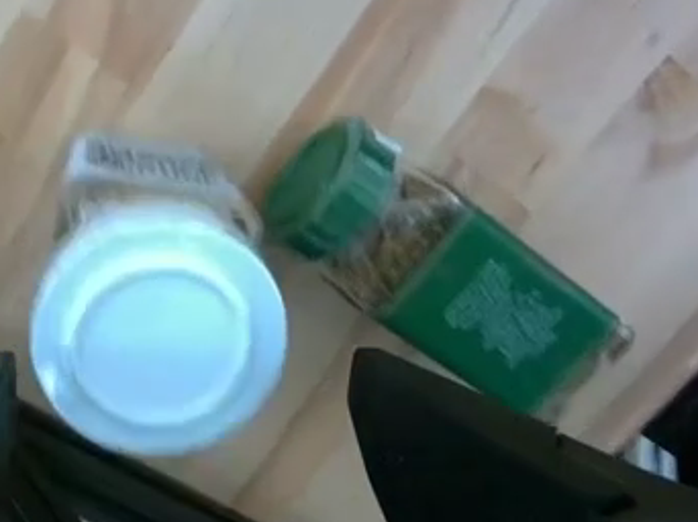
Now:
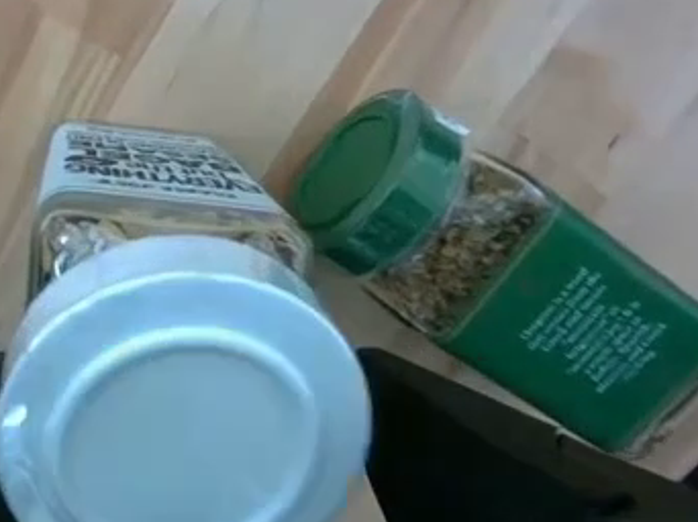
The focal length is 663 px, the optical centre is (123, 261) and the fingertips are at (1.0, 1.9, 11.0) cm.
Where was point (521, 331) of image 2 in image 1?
[444, 311]
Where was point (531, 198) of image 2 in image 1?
[451, 204]
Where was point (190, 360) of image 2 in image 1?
[166, 282]
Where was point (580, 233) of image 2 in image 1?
[490, 232]
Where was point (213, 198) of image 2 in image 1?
[192, 185]
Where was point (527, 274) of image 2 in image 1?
[447, 264]
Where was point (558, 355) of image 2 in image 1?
[476, 334]
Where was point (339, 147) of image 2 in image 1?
[305, 160]
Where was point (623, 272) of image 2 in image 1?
[526, 266]
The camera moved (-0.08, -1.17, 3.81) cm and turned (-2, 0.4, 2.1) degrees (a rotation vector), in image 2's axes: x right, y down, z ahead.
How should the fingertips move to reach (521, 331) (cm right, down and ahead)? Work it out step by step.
Same point in image 1: (444, 311)
Lens distortion: small
Corrected for the turn = (444, 311) rotated by (2, -0.4, -2.1) degrees = (439, 276)
Shift in x = 439 - 521 = -82 px
Pixels from centre = 439 - 123 = 316 px
Depth = (focal length × move right - pixels from centre × move ahead) / shift = (663 × (-0.08) - 316 × 3.81) / (-82) = (-53.04 - 1203.96) / (-82) = -1257 / (-82) = 15.3 cm
Right of the camera = (x - centre x) × depth / focal length = (521 - 123) × 15.3 / 663 = 9.2 cm
Down from the camera = (y - centre y) × depth / focal length = (331 - 261) × 15.3 / 663 = 1.6 cm
Offset = (right, down, depth) - fingertips = (9.2, 1.6, 15.3) - (1.0, 1.9, 11.0) = (8.2, -0.3, 4.3) cm
Would the fingertips close on that exact spot? no
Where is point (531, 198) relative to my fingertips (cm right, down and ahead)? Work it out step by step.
Same point in image 1: (451, 204)
Lens distortion: small
Corrected for the turn = (451, 204) rotated by (2, -0.4, -2.1) degrees = (444, 169)
Shift in x = 444 - 531 = -87 px
Pixels from centre = 444 - 123 = 321 px
Depth = (focal length × move right - pixels from centre × move ahead) / shift = (663 × (-0.08) - 321 × 3.81) / (-87) = (-53.04 - 1223.01) / (-87) = -1276.05 / (-87) = 14.7 cm
Right of the camera = (x - centre x) × depth / focal length = (531 - 123) × 14.7 / 663 = 9.0 cm
Down from the camera = (y - centre y) × depth / focal length = (198 - 261) × 14.7 / 663 = -1.4 cm
Offset = (right, down, depth) - fingertips = (9.0, -1.4, 14.7) - (1.0, 1.9, 11.0) = (8.0, -3.3, 3.7) cm
Would the fingertips close on that exact spot? no
